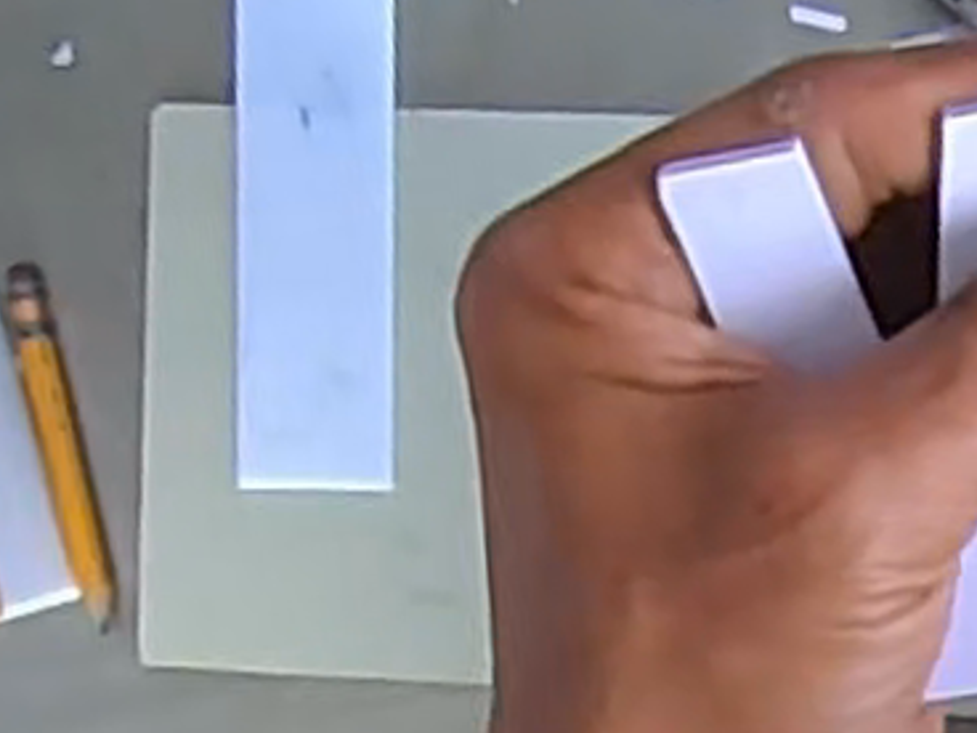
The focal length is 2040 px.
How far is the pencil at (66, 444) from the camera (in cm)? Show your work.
Edges: (15, 262), (103, 625)
Actual size across the line of sight ≈ 9.2 cm
Apparent size = √((103 − 15)² + (625 − 262)²) = 374 px
Distance = focal length × actual size ÷ apparent size = 2040 × 9.2 ÷ 374 = 50.2 cm
